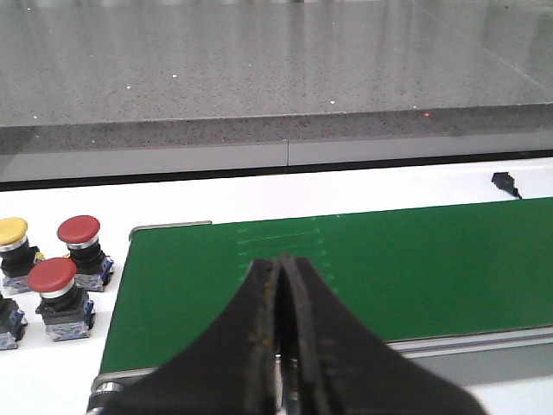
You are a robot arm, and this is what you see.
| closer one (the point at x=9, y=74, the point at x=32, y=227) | The point at x=32, y=227 |
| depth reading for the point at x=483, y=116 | 588 millimetres |
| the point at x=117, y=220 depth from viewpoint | 535 millimetres |
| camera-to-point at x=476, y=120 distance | 592 millimetres |
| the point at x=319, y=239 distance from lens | 403 millimetres |
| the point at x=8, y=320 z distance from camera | 373 millimetres |
